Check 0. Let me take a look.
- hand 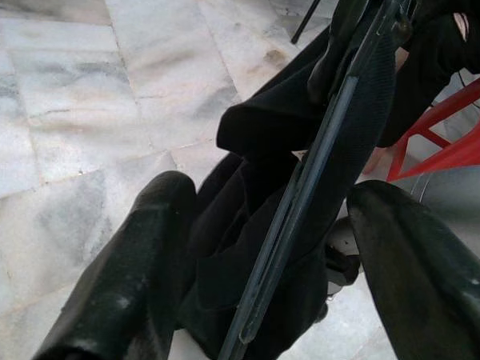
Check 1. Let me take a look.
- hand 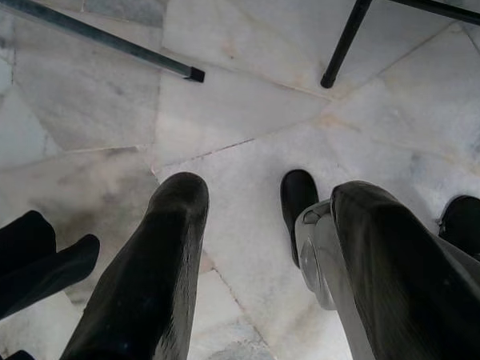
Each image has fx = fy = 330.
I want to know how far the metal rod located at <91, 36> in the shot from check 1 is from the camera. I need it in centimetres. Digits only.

45.8

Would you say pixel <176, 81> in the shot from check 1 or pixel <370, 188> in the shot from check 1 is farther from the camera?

pixel <176, 81> in the shot from check 1

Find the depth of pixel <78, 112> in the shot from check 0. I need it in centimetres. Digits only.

91.2

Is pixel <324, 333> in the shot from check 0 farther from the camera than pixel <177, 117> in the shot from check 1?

yep

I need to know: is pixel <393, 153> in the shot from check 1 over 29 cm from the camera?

yep

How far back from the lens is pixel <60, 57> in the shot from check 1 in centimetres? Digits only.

66.7

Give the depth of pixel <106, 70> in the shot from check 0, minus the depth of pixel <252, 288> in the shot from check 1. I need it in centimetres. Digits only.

35.1

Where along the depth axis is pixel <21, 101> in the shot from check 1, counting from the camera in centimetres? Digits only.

68.5

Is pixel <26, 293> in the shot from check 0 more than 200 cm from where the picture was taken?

nope

